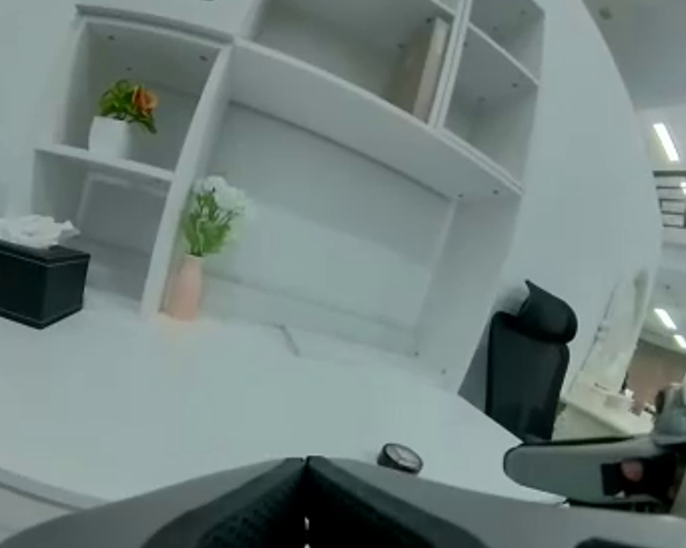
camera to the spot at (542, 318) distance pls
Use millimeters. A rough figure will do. about 997 millimeters
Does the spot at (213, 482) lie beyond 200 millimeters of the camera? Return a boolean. false
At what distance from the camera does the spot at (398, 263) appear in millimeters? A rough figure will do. about 873 millimeters
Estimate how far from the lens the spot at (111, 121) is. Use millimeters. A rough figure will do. about 409 millimeters
